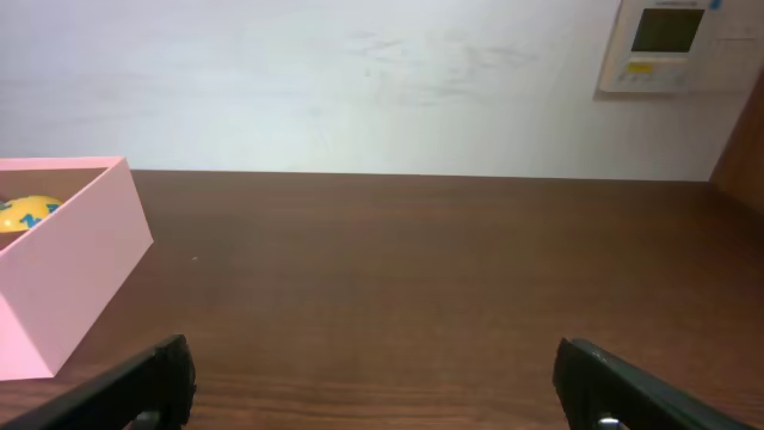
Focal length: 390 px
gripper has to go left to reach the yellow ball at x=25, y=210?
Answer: yes
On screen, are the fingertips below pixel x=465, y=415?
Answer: no
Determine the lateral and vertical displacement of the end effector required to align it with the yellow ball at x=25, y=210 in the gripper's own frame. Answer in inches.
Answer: left by 13.2 in, down by 3.0 in
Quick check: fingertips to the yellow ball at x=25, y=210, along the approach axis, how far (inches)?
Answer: 10.1 in
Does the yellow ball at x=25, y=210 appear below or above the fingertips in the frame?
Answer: above
